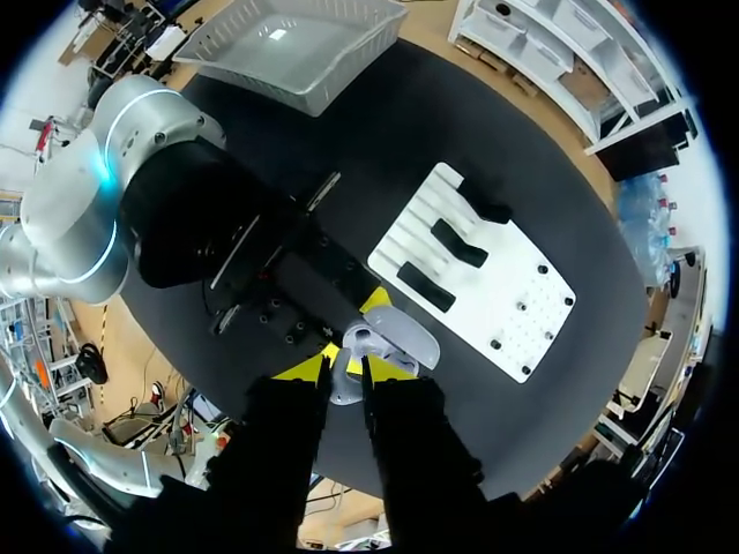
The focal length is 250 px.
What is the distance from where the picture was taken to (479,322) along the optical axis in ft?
0.89

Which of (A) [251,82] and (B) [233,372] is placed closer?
(A) [251,82]

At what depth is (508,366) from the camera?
0.27 meters

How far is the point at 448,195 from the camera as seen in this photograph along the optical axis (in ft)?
0.87

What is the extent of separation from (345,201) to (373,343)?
191 mm

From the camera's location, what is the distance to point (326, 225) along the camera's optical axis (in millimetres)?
283

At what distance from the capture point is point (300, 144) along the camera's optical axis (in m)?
0.28

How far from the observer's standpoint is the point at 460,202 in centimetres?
26.5

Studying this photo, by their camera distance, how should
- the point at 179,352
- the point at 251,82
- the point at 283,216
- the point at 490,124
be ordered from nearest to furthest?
1. the point at 283,216
2. the point at 251,82
3. the point at 490,124
4. the point at 179,352

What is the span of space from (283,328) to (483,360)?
269 millimetres

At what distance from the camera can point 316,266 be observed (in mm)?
137

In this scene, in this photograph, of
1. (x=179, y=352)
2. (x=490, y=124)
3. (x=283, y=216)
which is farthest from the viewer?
(x=179, y=352)

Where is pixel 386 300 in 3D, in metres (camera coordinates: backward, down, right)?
(-0.132, 0.017, 0.017)

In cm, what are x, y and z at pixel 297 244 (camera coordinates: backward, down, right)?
(-13.5, -1.4, -3.2)

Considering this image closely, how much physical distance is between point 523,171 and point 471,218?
124mm

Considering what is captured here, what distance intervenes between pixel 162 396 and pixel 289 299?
5.837 feet

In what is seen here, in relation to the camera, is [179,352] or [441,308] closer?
[441,308]

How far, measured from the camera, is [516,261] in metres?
0.26

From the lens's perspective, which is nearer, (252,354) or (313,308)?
(313,308)

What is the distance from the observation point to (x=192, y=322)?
301mm

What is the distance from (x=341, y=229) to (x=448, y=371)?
22.6cm

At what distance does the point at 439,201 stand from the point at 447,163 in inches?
2.23

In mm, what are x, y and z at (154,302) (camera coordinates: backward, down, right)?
(-305, 57, -336)
